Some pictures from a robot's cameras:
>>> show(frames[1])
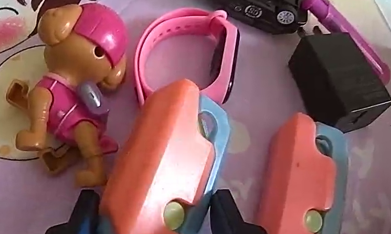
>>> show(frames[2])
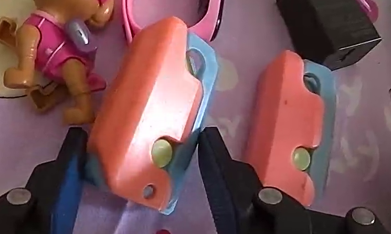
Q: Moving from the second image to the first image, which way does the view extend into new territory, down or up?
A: up
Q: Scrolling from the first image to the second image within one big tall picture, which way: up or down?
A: down
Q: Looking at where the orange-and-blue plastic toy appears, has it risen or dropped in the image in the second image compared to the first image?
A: risen
